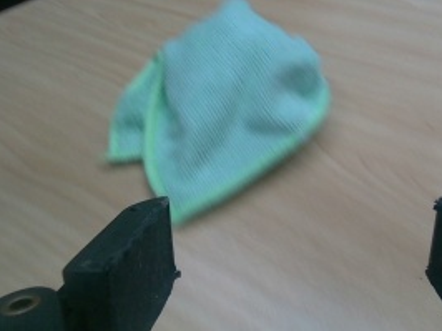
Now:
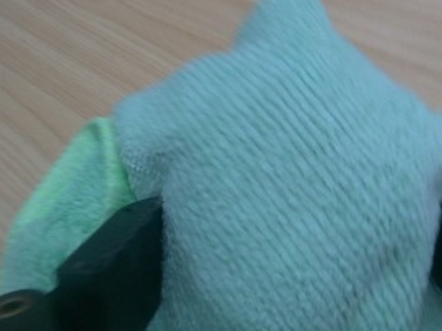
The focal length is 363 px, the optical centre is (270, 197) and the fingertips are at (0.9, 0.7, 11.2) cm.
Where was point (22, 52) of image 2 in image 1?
[102, 49]
